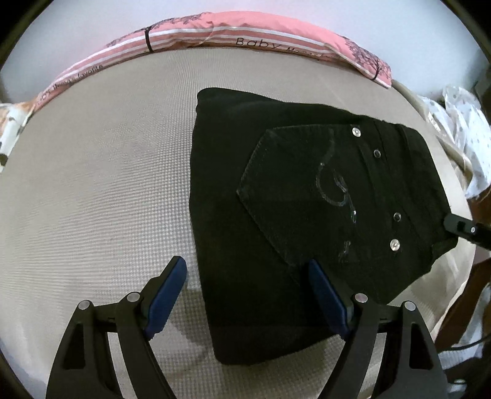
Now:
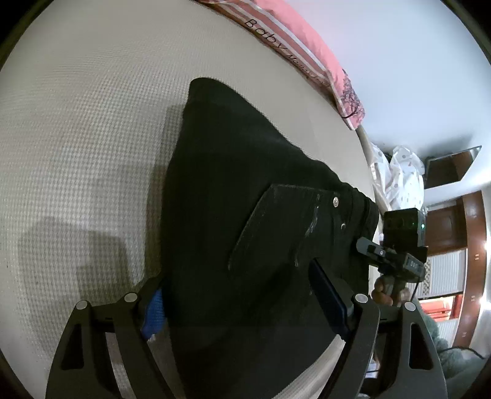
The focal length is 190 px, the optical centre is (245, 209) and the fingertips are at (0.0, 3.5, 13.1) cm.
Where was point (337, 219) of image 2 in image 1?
[365, 148]
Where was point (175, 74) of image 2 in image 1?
[194, 97]
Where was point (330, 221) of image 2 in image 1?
[355, 151]
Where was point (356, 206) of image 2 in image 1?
[385, 133]
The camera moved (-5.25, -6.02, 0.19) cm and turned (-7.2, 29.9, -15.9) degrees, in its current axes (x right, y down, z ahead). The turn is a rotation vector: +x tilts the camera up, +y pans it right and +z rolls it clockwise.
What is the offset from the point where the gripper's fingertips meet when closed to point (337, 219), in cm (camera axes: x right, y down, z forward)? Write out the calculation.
Same point in image 1: (365, 148)
Lens distortion: too large to triangulate
Estimated depth ≈ 17.5 cm
Right of the camera ≈ 9.2 cm
Down from the camera ≈ 1.0 cm
Offset = (right, down, depth) − fingertips = (9.2, 1.0, 17.5) − (0.0, 3.5, 13.1) = (9.2, -2.5, 4.4) cm
Between the fingers? no
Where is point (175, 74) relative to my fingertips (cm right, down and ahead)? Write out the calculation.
Same point in image 1: (194, 97)
Lens distortion: large, but it mostly cancels out here
With the camera's turn undone = (194, 97) rotated by (7.2, -29.9, 15.9) degrees = (102, -13)
Parallax in y = -13 − 74 = -87 px
Pixels from centre = -13 − 209 = -222 px
Depth = (focal length × move down − pixels from centre × move ahead) / parallax = (190 × (-6.02) − (-222) × 0.19) / (-87) = (-1143.8 − (-42.18)) / (-87) = -1101.62 / (-87) = 12.7 cm
Right of the camera ≈ -6.1 cm
Down from the camera ≈ -11.9 cm
Offset = (right, down, depth) − fingertips = (-6.1, -11.9, 12.7) − (0.0, 3.5, 13.1) = (-6.1, -15.4, -0.4) cm
Between the fingers? no
